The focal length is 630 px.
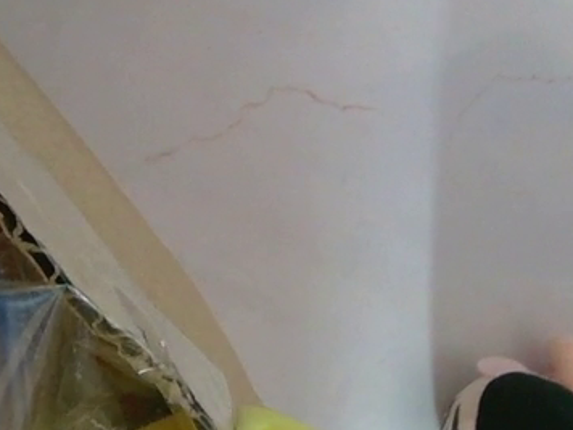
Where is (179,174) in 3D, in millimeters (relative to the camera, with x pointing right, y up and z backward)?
(-56, 21, -327)

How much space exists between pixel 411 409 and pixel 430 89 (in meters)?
0.20

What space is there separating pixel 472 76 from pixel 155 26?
0.22m

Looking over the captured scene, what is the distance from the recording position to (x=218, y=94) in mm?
340

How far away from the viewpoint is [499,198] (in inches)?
17.46

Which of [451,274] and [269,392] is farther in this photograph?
[451,274]

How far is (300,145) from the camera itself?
1.197 feet

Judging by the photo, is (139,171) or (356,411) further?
(356,411)

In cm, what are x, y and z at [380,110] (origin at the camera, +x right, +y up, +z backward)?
(5.7, 6.4, -39.6)

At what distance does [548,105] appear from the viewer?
18.60 inches

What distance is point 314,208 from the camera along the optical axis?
36.8cm

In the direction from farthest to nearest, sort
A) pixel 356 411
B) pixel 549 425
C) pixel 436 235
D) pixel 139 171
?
1. pixel 436 235
2. pixel 356 411
3. pixel 549 425
4. pixel 139 171

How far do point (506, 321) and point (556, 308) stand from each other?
5.1cm

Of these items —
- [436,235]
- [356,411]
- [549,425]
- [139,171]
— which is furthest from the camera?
[436,235]

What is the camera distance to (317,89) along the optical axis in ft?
1.22

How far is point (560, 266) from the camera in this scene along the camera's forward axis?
18.56 inches

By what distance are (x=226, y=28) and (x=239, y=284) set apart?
5.51 inches

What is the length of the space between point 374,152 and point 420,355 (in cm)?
12.9

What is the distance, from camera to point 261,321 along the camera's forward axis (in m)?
0.35

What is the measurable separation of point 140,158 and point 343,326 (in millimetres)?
154

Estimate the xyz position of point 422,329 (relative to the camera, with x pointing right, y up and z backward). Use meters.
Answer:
(0.084, -0.071, -0.404)

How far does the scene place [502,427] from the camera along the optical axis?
0.34m

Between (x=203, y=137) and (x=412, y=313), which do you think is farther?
(x=412, y=313)
